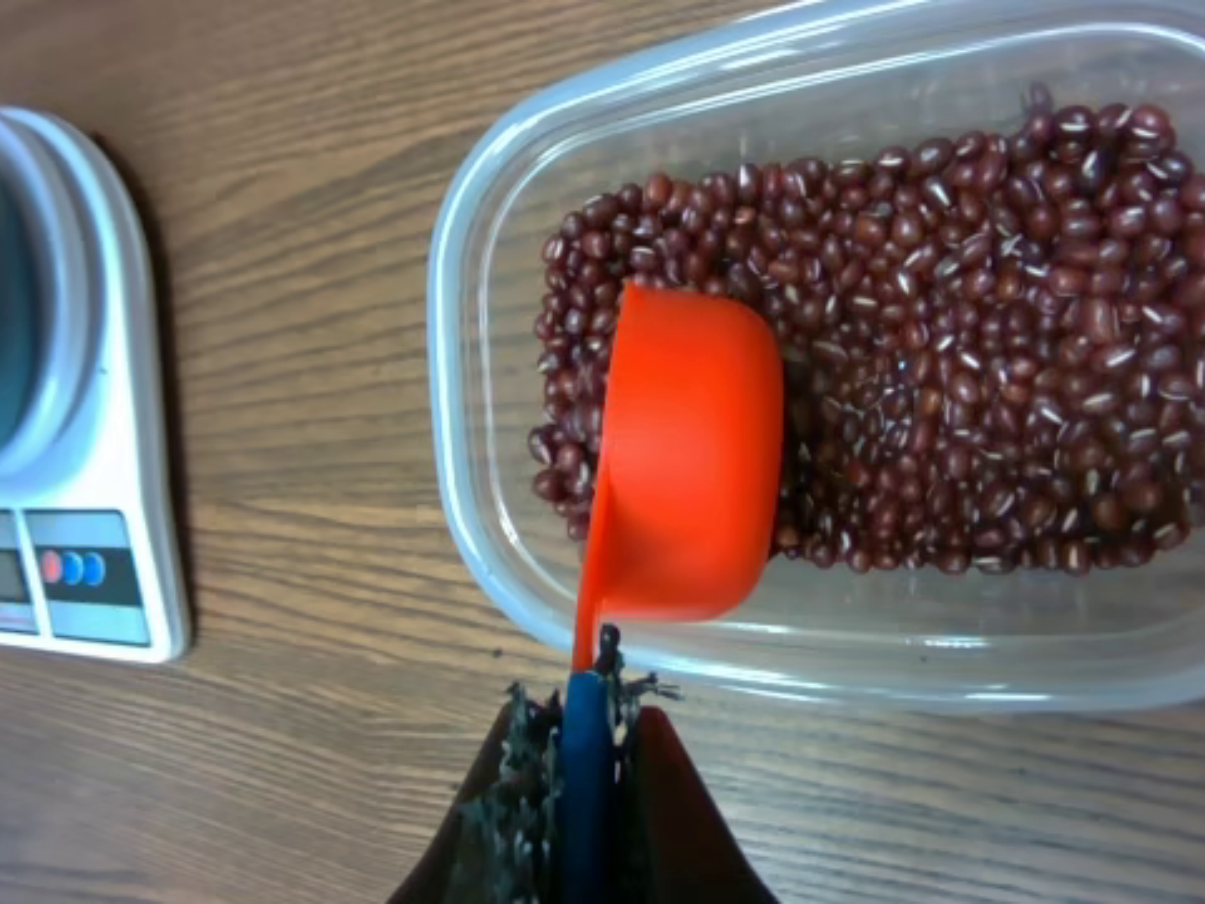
Camera-wise, the scale or the bowl @ (x=832, y=79), which is closer?
Answer:
Comparing how far the scale and the bowl @ (x=832, y=79) are from the camera, the nearer is the bowl.
How long is the orange-red scoop in actual size?
Answer:
A ruler laid along the orange-red scoop would read about 5.6 cm.
